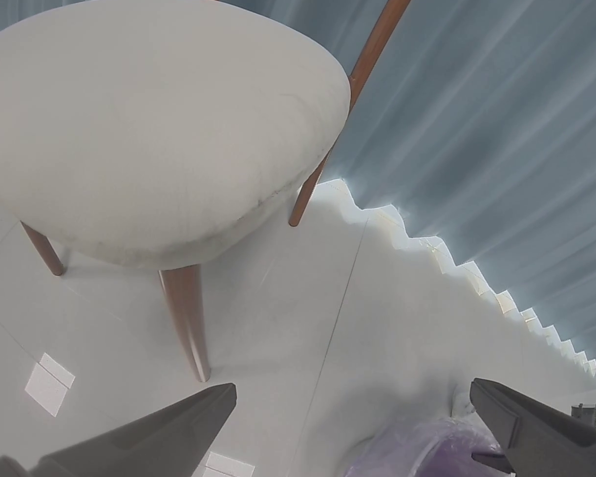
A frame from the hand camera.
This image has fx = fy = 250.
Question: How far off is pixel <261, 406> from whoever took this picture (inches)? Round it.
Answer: 16 inches

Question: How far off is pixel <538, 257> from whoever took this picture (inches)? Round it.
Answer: 23 inches

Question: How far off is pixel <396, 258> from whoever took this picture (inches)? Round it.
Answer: 29 inches

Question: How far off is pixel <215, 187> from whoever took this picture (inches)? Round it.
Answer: 4 inches

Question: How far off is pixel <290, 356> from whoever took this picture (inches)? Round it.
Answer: 19 inches

